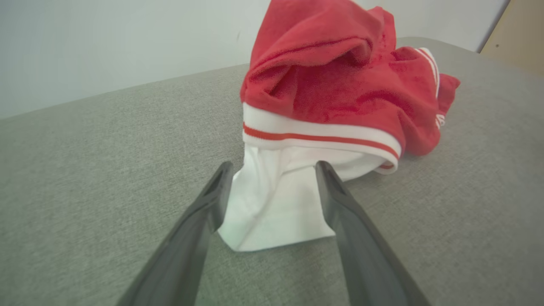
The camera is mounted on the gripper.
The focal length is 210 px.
1. How far off is the spot at (172, 72) from whoever took this picture (mm)?
430 mm
2. Which is further into the scene, the spot at (408, 221) or the spot at (126, 247)?
the spot at (408, 221)
3. If I'm looking through this camera, how far away is the spot at (298, 199) (mm)?
128 mm
